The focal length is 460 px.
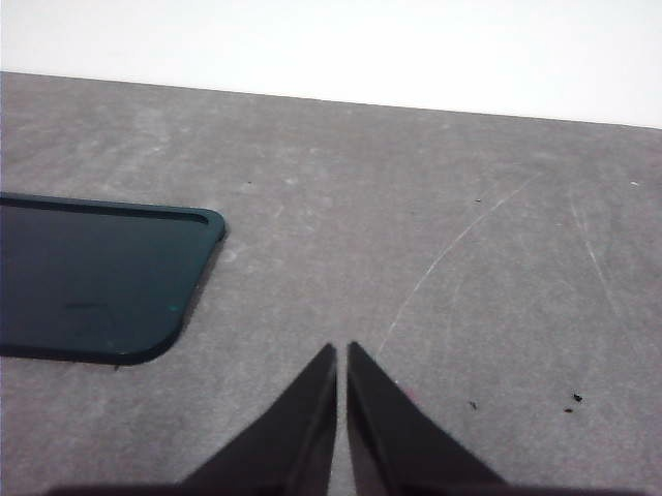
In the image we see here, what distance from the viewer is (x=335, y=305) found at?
313 millimetres

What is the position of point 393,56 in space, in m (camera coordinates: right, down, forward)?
(0.075, -0.264, 0.649)

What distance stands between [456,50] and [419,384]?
1.730ft

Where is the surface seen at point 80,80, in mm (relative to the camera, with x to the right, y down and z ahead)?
(-371, -239, 672)

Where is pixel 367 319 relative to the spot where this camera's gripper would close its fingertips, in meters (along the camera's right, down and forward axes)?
(0.017, 0.018, 0.180)

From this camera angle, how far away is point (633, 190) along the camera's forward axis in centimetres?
50.7

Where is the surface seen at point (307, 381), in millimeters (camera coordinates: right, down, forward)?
(-7, 29, 98)

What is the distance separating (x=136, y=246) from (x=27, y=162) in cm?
19.8

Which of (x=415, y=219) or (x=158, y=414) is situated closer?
(x=158, y=414)

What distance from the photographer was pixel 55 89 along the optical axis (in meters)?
0.632

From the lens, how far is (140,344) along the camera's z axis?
262 millimetres

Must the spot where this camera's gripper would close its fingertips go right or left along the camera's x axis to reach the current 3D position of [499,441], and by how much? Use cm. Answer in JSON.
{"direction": "right", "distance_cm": 7.9}

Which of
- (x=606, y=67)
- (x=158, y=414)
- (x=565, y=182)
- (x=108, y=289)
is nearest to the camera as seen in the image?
(x=158, y=414)

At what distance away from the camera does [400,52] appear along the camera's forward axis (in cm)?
64.6

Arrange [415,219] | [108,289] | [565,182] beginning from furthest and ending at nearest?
1. [565,182]
2. [415,219]
3. [108,289]

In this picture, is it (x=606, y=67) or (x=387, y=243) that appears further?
(x=606, y=67)

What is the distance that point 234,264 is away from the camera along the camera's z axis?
34.2 cm

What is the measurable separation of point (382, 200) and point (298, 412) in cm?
36.8

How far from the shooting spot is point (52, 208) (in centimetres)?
37.9

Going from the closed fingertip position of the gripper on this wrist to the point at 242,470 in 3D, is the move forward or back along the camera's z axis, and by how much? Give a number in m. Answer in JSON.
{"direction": "back", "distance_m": 0.054}

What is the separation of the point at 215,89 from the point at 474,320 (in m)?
0.538

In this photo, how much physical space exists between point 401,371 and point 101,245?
0.233 metres

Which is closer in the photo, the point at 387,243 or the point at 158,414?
the point at 158,414

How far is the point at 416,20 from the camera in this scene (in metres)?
0.623

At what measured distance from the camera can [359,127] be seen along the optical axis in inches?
23.78

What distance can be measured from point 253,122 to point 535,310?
1.358 ft

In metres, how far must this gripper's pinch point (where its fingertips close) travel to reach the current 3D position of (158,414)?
0.153
